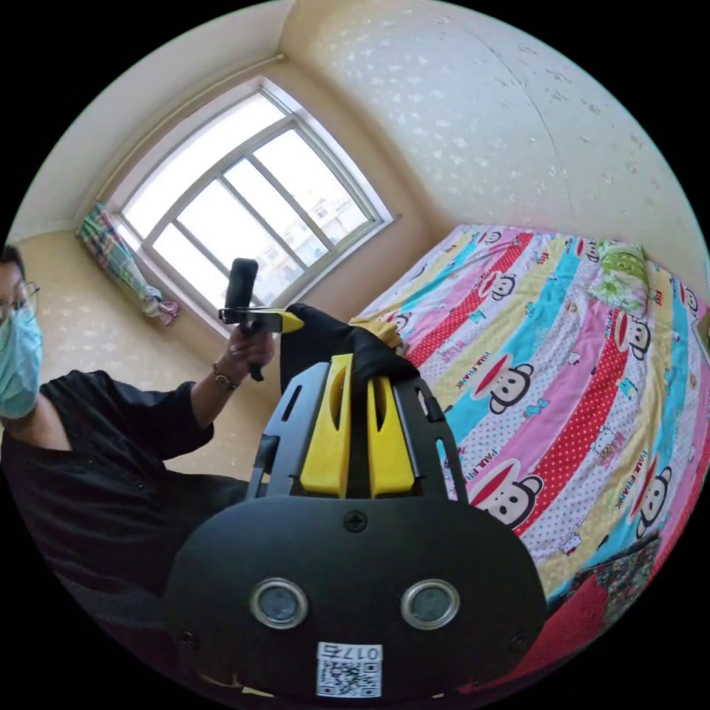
Could you check which is nearer to the camera, the spot at pixel <528, 463> or the spot at pixel <504, 449>?
A: the spot at pixel <504, 449>
B: the spot at pixel <528, 463>
B
Give me the depth of the spot at pixel <527, 450>.
A: 17 inches
B: 11 inches
A
Range to the spot at pixel <310, 300>?
A: 71 inches
B: 204 inches
C: 121 inches
D: 346 inches
A
So how far away from us is the spot at pixel <478, 466> in this picture?
A: 38 inches
B: 20 inches
C: 72 inches
B
I want to know how far the spot at pixel <475, 467> is from the camera.
A: 36 inches
B: 11 inches
C: 20 inches
C
